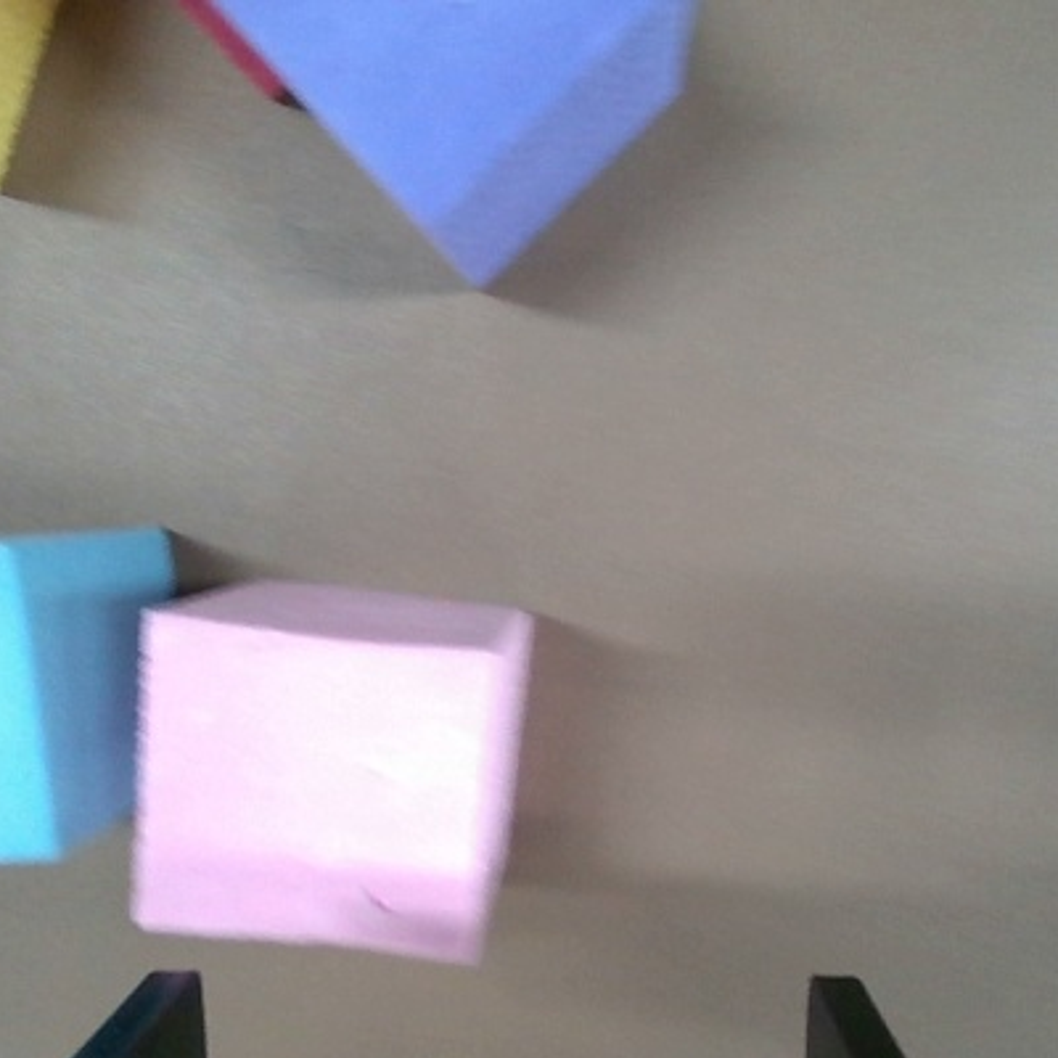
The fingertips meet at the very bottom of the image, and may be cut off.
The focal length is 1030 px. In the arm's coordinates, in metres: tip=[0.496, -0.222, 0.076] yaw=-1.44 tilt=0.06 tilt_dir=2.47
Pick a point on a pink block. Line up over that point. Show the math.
Pink block: pixel (329, 765)
Spot straight below the gripper: (541, 859)
Error right in the picture: about -0.033 m
Error up in the picture: about 0.040 m
Picture right, in the arm's axes = (cos(yaw), sin(yaw)) = (cos(-1.44), sin(-1.44)) = (0.130, -0.991)
Picture up, in the arm's axes = (-sin(yaw), cos(yaw)) = (0.991, 0.130)
Move = error right * picture right + error up * picture up = -0.033 * (0.130, -0.991) + 0.040 * (0.991, 0.130) = (0.035, 0.038) m
New position = tip + move = (0.496, -0.222) + (0.035, 0.038) = (0.531, -0.184) m
Distance to move = sqrt(0.035^2 + 0.038^2) = 0.052 m
Lined up already (within 0.02 m)? 0.052 >= 0.02, so no
